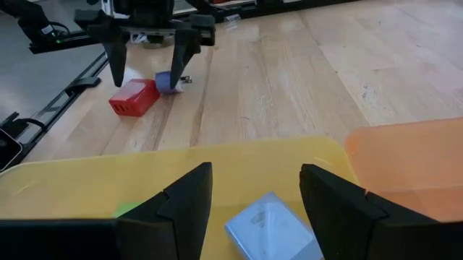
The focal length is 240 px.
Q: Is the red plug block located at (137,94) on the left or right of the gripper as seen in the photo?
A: Looks like left.
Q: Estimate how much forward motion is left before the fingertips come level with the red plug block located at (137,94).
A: About 8 in along the axis.
